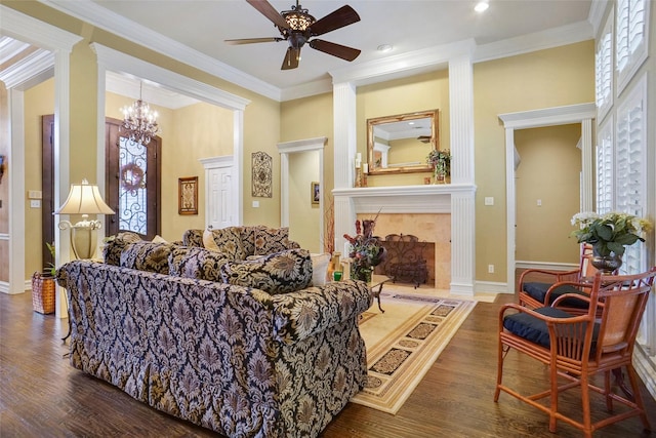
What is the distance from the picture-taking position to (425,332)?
3346 mm

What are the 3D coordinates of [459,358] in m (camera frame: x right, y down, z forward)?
(1.03, 1.09, 2.77)

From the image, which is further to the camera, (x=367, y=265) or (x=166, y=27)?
(x=166, y=27)

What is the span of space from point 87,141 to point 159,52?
64.0 inches

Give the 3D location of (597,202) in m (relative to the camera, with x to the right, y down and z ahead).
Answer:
(3.15, -0.19, 4.16)

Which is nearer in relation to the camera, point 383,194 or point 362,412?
point 362,412

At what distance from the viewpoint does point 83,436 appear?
1.83 meters

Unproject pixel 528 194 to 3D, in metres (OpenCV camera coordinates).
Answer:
(4.00, -0.49, 7.09)

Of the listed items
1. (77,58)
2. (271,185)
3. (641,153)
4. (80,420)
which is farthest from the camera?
(271,185)

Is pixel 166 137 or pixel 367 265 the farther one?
pixel 166 137

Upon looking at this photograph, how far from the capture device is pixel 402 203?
5535 millimetres

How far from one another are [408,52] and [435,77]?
549 mm

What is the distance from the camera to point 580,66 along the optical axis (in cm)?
450

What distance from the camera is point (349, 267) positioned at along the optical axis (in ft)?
13.2

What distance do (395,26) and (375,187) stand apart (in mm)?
2284

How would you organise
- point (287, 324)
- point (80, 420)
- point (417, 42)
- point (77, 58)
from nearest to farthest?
1. point (287, 324)
2. point (80, 420)
3. point (77, 58)
4. point (417, 42)

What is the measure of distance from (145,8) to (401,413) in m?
4.73

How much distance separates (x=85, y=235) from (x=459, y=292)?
462 cm

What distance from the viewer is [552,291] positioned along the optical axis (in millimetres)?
2695

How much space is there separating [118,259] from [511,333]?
8.27 ft

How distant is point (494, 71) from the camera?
4988 millimetres

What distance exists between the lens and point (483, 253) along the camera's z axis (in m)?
5.11

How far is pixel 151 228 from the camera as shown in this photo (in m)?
7.10
